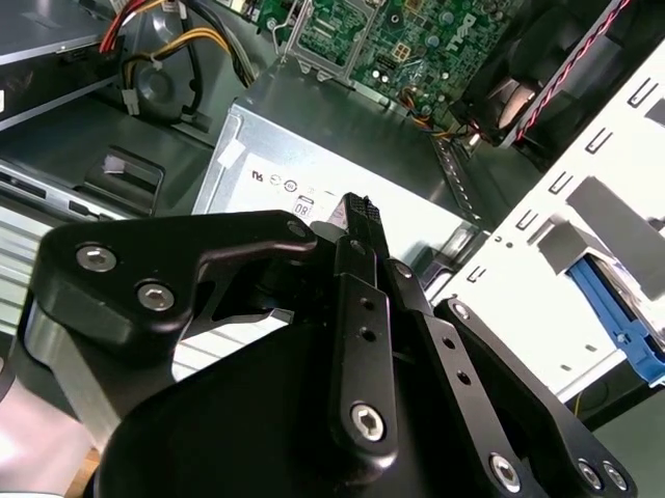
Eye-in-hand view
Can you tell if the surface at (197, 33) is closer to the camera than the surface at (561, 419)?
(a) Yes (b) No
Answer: b
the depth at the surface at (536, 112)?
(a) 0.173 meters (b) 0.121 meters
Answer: a
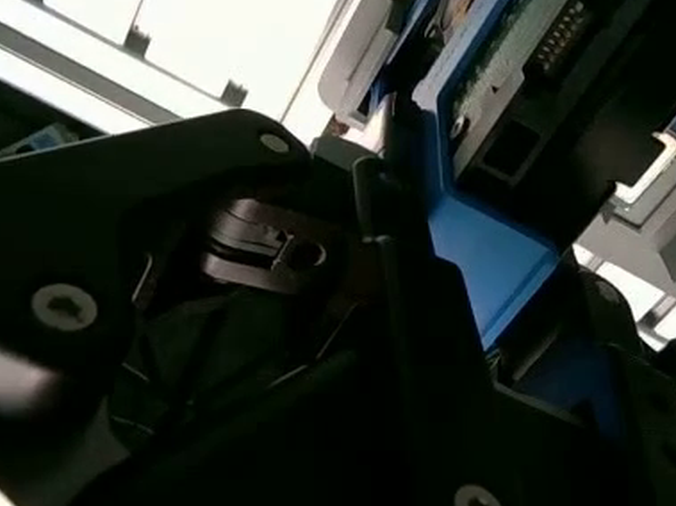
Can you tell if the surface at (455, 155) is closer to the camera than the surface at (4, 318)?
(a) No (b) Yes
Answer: a
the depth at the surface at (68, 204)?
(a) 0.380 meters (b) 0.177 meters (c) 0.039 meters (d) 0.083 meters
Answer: d
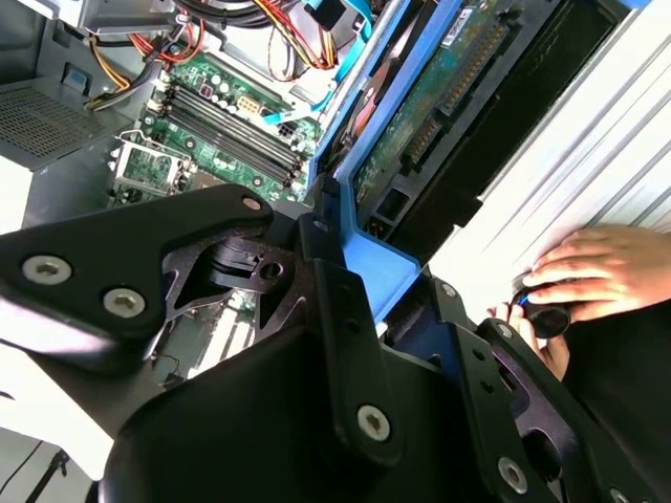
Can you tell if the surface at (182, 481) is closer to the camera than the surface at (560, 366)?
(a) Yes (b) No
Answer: a
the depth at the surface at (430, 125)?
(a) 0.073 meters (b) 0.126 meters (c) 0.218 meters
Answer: b
